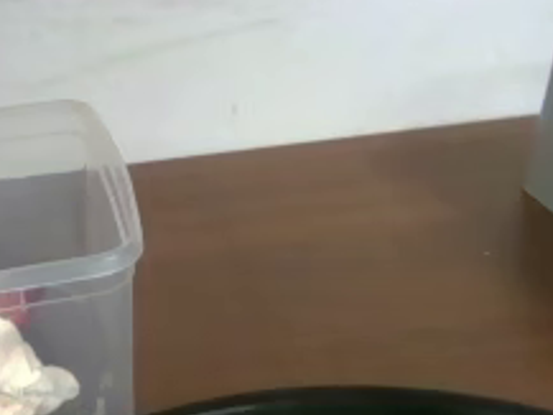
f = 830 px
I'd like the distance from the camera to the surface at (x=115, y=70).
59.0 cm
is the surface at (x=268, y=179) behind the surface at (x=220, y=342) depth-wise
Yes or no?
yes
Please report the distance between the lens and the surface at (x=485, y=105).
68.1 cm
Checking: how far is the surface at (x=375, y=148) from my camera right now?
63.8 cm
